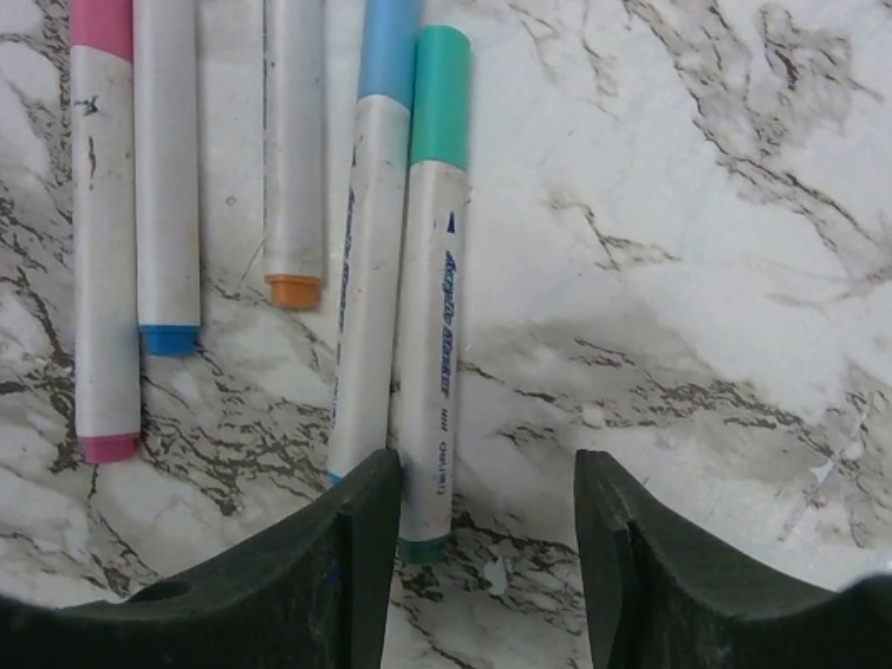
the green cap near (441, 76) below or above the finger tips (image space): Above
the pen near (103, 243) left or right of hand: Left
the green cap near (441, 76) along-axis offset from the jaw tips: 6.6 cm
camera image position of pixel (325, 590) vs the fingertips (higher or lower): Lower
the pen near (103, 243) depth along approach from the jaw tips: 3.8 cm
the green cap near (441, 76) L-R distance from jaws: Left by 0.9 cm
